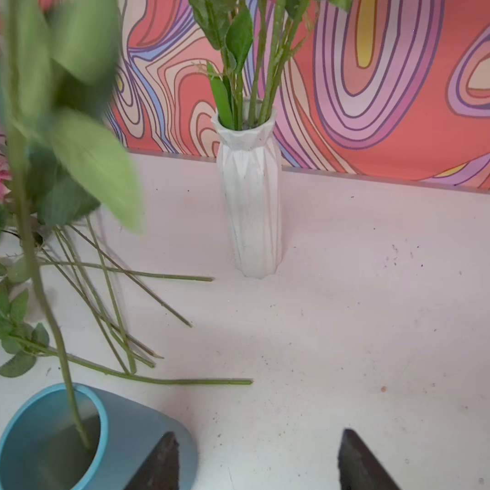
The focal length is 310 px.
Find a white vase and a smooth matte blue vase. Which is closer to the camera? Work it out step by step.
White vase: at (248, 156), depth ≈ 34.7 cm
Smooth matte blue vase: at (41, 459), depth ≈ 22.6 cm
Depths: 22.6 < 34.7
Answer: smooth matte blue vase
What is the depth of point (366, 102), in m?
0.551
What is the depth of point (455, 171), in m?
0.592
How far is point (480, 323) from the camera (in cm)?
44.1
